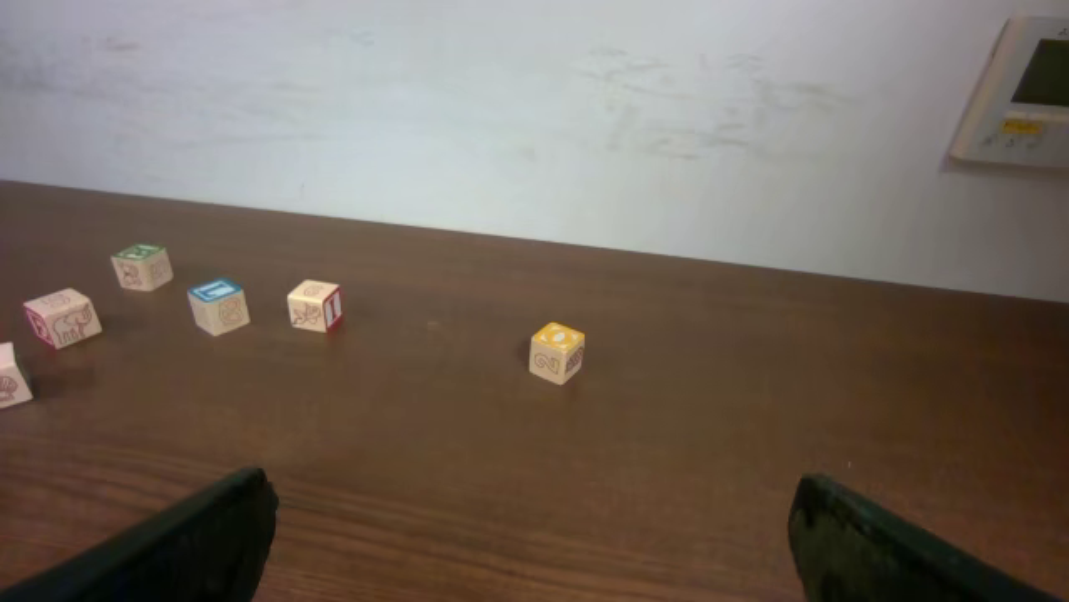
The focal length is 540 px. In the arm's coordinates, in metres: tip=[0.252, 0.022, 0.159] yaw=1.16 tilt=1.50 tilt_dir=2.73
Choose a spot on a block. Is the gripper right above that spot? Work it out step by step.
Block: at (60, 315)
Spot straight below the gripper: below the picture
Error right in the picture ≈ -0.335 m
Error up in the picture ≈ 0.265 m
Picture right, in the arm's axes = (cos(yaw), sin(yaw)) = (cos(1.16), sin(1.16)) = (0.399, 0.917)
Picture up, in the arm's axes = (-sin(yaw), cos(yaw)) = (-0.917, 0.399)
Move = error right × picture right + error up × picture up = -0.335 × (0.399, 0.917) + 0.265 × (-0.917, 0.399) = (-0.377, -0.201) m
Target = tip + move = (0.252, 0.022) + (-0.377, -0.201) = (-0.125, -0.179) m
Distance to move = √((-0.377)² + (-0.201)²) = 0.427 m
Lined up (within 0.02 m)? 0.427 ≥ 0.02, so no
